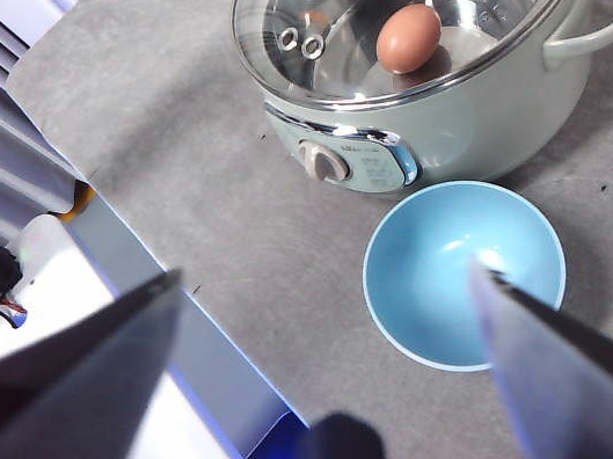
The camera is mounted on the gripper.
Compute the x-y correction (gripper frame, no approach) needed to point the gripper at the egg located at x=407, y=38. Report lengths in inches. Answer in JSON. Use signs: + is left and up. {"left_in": -2.2, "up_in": 1.2}
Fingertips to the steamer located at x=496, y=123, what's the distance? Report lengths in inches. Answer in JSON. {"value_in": 8.7}
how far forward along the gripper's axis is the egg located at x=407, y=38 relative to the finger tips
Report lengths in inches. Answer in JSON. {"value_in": 11.1}
